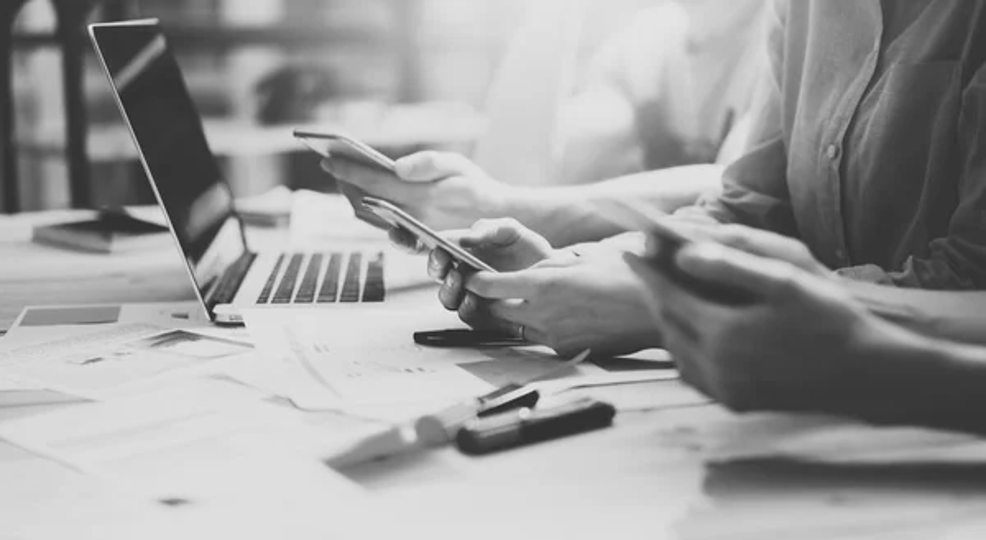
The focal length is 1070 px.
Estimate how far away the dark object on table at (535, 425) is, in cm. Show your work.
Opposite edges: (455, 443), (615, 407)
True span across the line of sight: about 11.6 cm
Span in the image = sqrt((615 - 455)^2 + (443 - 407)^2) = 164 px
Depth = focal length * true span / span in the image = 1070 * 11.6 / 164 = 75.7 cm
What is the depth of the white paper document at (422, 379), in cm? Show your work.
Opposite edges: (265, 358), (579, 372)
True span across the line of sight: about 27.9 cm
Span in the image = sqrt((579 - 265)^2 + (372 - 358)^2) = 314 px
Depth = focal length * true span / span in the image = 1070 * 27.9 / 314 = 95.1 cm
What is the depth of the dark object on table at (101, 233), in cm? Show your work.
Opposite edges: (31, 237), (169, 230)
True span across the line of sight: about 19.8 cm
Span in the image = sqrt((169 - 31)^2 + (237 - 230)^2) = 138 px
Depth = focal length * true span / span in the image = 1070 * 19.8 / 138 = 153.5 cm
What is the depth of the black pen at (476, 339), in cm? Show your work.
Opposite edges: (413, 337), (523, 338)
True span across the line of sight: about 10.5 cm
Span in the image = sqrt((523 - 413)^2 + (338 - 337)^2) = 110 px
Depth = focal length * true span / span in the image = 1070 * 10.5 / 110 = 102.1 cm
